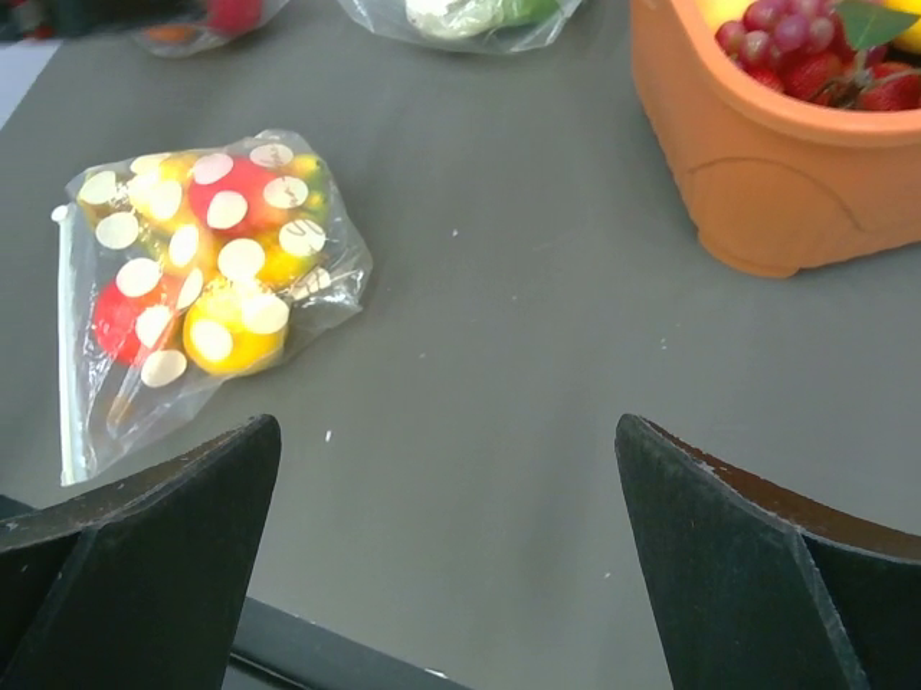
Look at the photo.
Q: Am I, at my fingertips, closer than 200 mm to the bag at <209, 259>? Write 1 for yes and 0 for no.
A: 0
